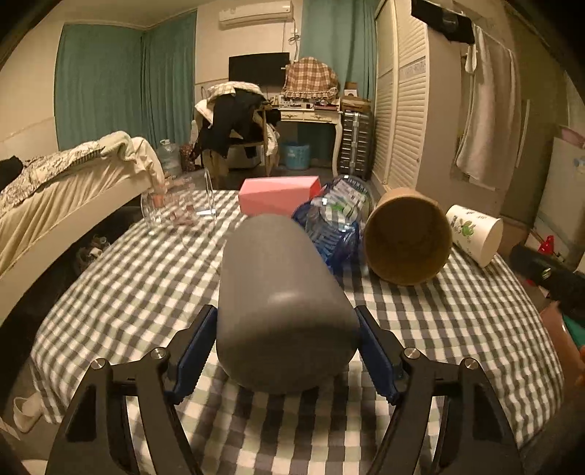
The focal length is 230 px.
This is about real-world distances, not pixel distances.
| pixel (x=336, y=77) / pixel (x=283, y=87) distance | 620 mm. |
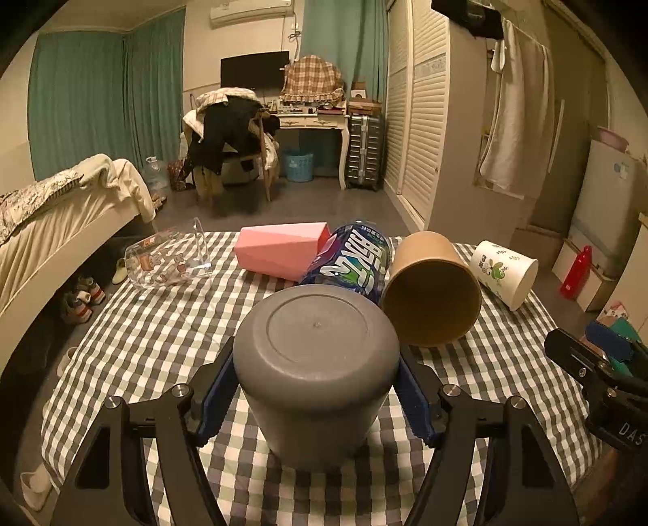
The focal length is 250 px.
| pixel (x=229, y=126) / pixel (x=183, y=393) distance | 1530 mm. |
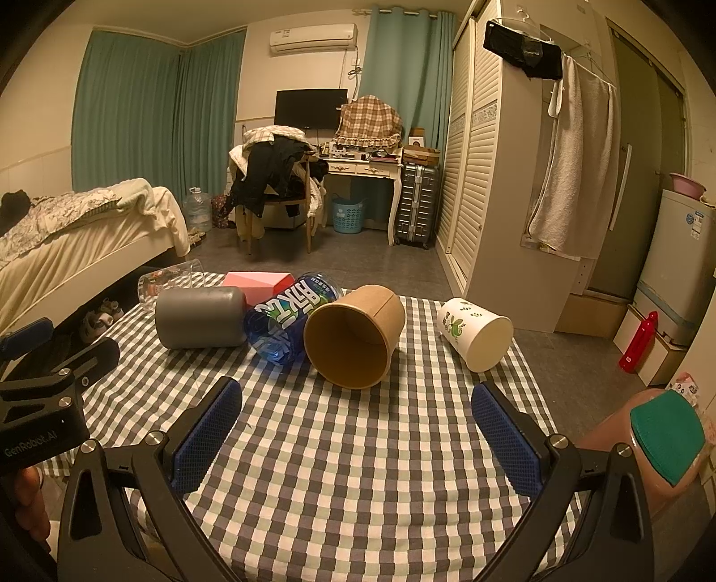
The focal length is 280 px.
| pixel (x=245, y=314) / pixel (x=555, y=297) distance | 1478 mm. |
